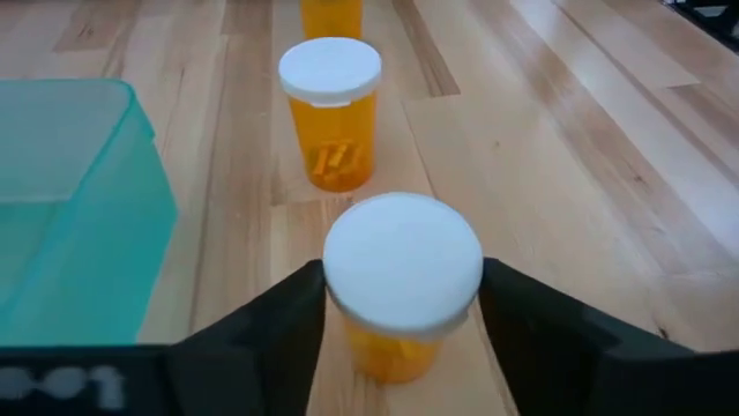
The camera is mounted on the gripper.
For a 0.072m opening, is the white cap located at [401, 249] narrow enough? (Y/N) Y.
How far does the camera sit from the white cap located at [401, 249]? I need it in metres. Digits only. 0.106
